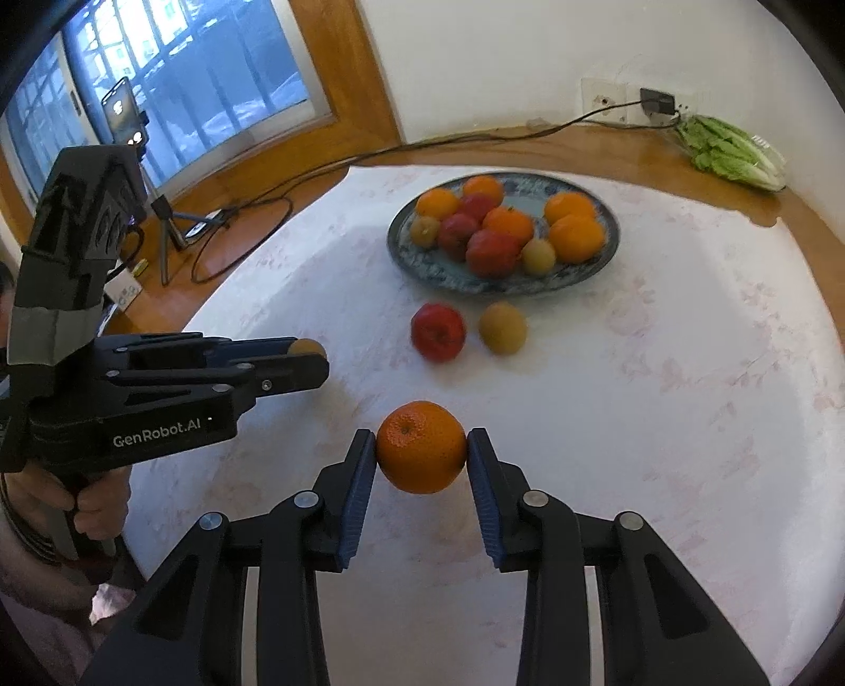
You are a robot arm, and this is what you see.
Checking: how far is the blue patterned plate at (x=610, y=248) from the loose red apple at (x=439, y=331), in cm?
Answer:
13.1 cm
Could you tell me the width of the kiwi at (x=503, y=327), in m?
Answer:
0.028 m
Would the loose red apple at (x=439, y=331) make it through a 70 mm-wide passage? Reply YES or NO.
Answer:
YES
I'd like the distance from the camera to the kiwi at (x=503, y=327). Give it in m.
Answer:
0.164 m
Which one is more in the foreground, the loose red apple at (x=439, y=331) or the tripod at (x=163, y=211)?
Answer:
the loose red apple
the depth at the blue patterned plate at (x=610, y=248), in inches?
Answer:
7.2 in
